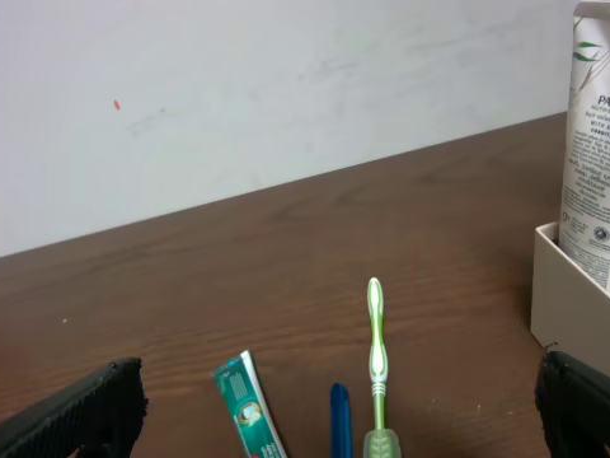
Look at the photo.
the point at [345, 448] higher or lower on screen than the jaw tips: lower
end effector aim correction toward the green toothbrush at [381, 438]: 30 mm right; 144 mm down
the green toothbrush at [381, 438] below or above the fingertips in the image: below
